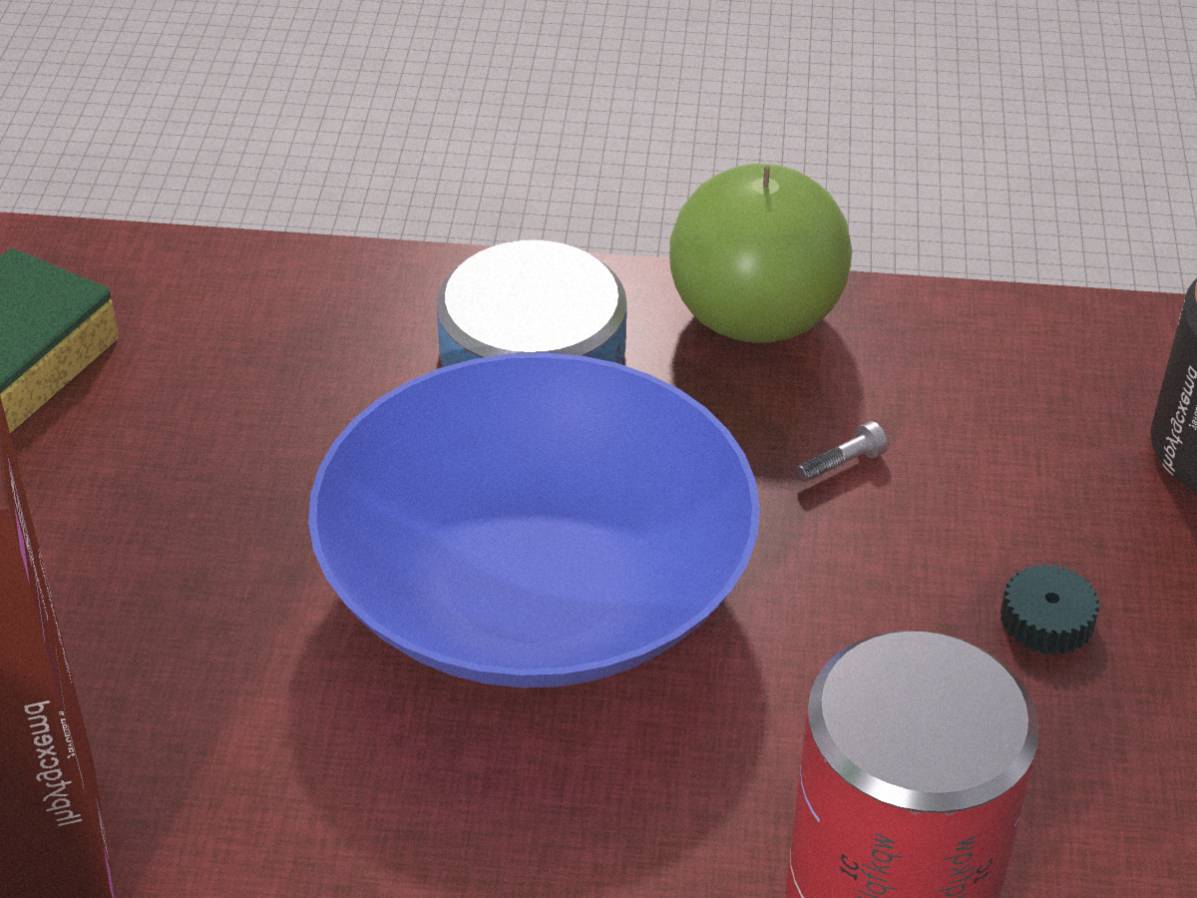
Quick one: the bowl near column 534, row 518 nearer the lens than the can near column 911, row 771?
no

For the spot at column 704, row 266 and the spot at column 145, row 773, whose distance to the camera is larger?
the spot at column 704, row 266

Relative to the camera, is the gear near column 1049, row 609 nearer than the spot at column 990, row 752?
no

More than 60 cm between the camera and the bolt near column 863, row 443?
yes

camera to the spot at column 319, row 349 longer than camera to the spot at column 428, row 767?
yes

